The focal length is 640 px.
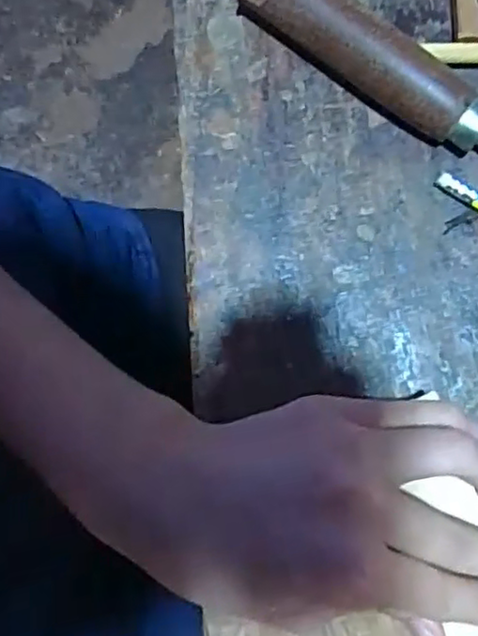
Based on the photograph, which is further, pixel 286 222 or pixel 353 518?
pixel 286 222

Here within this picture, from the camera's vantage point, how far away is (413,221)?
11.64 inches

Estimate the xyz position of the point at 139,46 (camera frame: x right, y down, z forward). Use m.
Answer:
(-0.169, -0.466, 1.058)

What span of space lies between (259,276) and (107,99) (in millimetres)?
866

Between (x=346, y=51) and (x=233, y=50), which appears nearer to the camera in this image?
(x=346, y=51)

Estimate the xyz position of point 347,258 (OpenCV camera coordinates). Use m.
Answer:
(0.051, -0.029, 0.297)

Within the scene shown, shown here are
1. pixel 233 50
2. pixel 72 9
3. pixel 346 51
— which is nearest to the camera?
pixel 346 51

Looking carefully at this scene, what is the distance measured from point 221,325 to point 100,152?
2.729 feet

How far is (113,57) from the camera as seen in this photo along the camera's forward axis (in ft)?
3.475

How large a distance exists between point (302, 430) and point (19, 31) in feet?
3.506

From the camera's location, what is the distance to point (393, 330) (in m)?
0.291

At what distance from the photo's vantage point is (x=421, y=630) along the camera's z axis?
23.8 centimetres

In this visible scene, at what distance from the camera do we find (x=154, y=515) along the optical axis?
9.34 inches

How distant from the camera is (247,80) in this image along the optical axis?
1.018ft

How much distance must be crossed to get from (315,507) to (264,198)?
148 mm

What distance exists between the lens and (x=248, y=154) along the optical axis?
1.004 feet

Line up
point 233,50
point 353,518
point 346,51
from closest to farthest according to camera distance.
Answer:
point 353,518
point 346,51
point 233,50

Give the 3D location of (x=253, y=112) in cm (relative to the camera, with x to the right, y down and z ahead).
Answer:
(0.7, -10.3, 30.8)

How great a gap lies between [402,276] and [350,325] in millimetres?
33

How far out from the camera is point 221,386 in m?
0.295

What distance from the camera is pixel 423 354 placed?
288 millimetres

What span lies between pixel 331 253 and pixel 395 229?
3.3 cm
